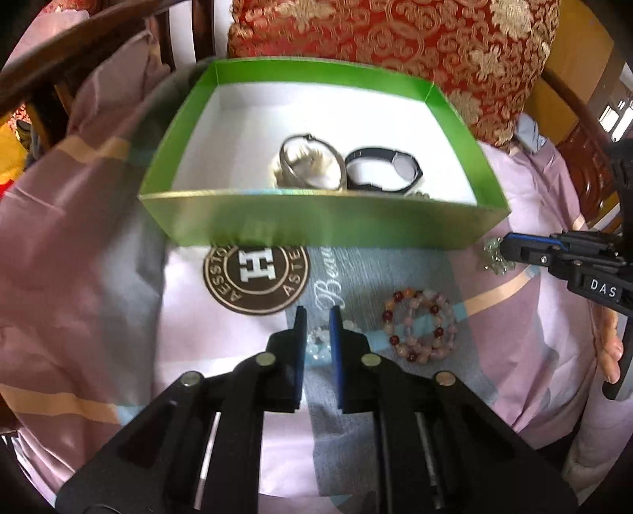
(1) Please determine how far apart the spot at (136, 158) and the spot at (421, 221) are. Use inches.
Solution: about 9.1 in
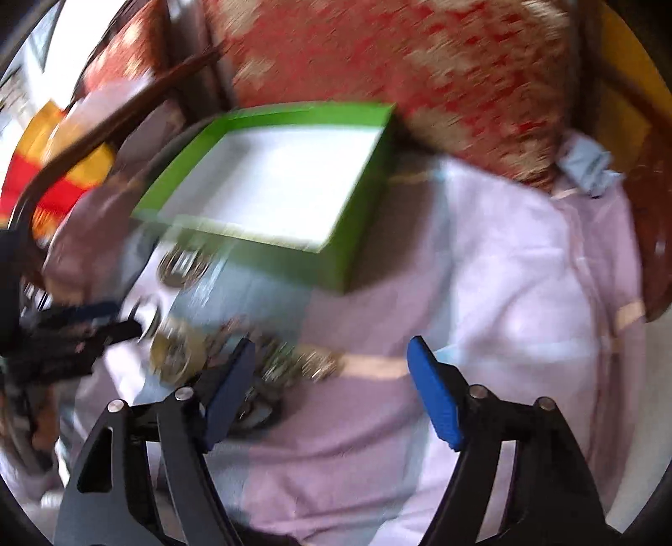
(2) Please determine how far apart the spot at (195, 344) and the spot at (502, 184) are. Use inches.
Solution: about 13.9 in
